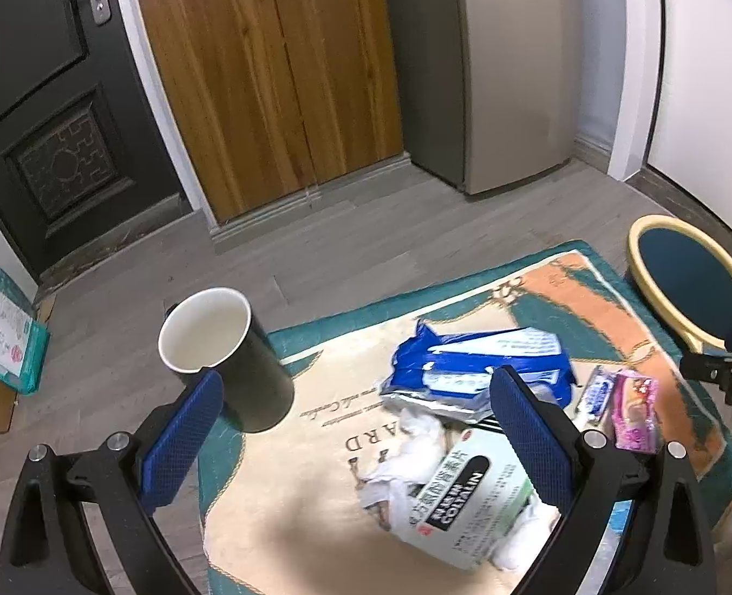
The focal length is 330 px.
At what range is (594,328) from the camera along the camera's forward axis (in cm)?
30.3

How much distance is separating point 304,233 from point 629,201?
107.4 centimetres

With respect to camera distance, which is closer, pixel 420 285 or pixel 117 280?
pixel 420 285

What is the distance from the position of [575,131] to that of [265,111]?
3.399 ft

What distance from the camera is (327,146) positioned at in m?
0.83

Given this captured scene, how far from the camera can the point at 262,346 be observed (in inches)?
9.81

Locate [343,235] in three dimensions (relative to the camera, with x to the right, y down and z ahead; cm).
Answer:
(-5.8, -16.0, 85.4)

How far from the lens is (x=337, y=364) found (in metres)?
0.32

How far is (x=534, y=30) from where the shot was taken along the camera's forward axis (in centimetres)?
58.1

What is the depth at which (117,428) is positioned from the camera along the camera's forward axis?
526 millimetres

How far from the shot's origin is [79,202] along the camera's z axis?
3.054 ft

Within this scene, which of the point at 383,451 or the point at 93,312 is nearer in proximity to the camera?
the point at 383,451

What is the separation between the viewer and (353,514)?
0.738ft

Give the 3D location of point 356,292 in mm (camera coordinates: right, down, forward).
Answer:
(-20, -12, 715)

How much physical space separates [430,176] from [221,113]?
0.66 metres

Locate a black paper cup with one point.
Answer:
(231,353)

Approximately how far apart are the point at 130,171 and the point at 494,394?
1405mm

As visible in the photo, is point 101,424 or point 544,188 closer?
point 101,424

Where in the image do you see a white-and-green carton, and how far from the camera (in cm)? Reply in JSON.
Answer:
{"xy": [463, 499], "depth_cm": 19.2}
